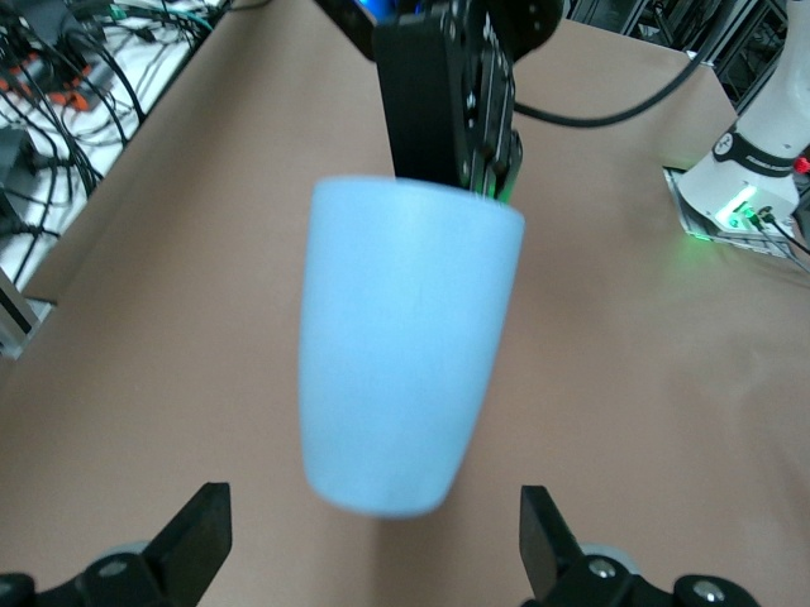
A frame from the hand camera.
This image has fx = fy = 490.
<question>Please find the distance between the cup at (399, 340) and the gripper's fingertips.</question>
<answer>5.2 cm</answer>
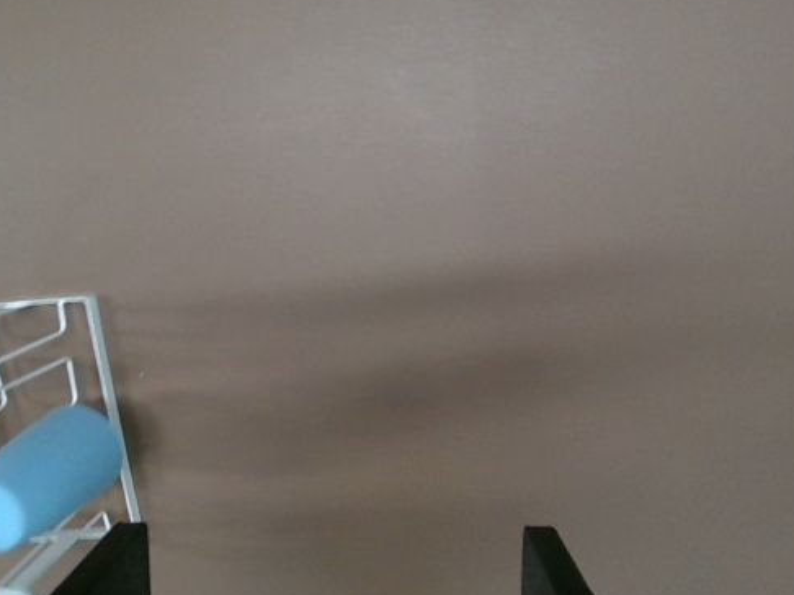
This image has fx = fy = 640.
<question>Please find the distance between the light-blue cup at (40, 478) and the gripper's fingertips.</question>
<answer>39.7 cm</answer>
